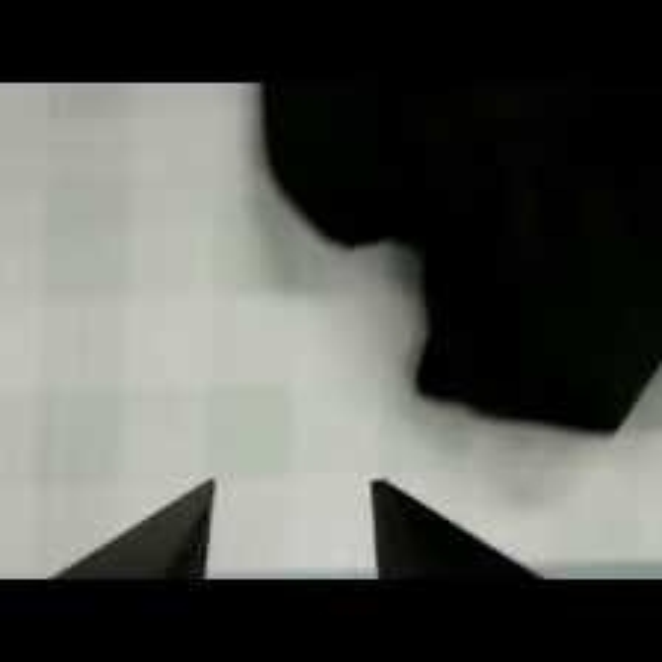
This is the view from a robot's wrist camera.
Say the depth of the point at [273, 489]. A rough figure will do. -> 32 cm.
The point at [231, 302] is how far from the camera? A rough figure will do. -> 32 cm.
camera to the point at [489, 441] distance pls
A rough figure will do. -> 31 cm.
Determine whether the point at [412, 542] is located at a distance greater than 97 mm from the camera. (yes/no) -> Yes.
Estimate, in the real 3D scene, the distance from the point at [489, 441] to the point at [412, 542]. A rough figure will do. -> 17 cm.
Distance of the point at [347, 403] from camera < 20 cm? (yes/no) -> No.
